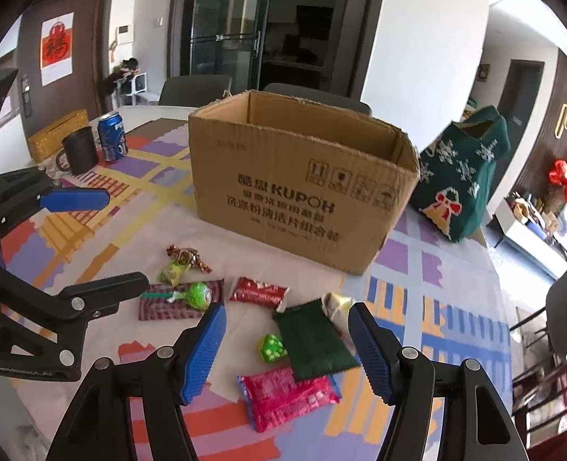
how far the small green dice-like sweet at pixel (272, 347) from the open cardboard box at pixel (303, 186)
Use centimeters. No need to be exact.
15 centimeters
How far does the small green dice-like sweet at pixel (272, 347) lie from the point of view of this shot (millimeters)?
182 millimeters
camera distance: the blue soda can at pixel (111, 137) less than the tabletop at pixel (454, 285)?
nope
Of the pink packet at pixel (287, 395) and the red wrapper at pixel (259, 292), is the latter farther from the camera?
yep
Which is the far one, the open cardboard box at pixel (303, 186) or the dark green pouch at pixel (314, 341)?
the open cardboard box
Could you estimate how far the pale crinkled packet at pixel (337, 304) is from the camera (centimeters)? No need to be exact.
20 centimeters
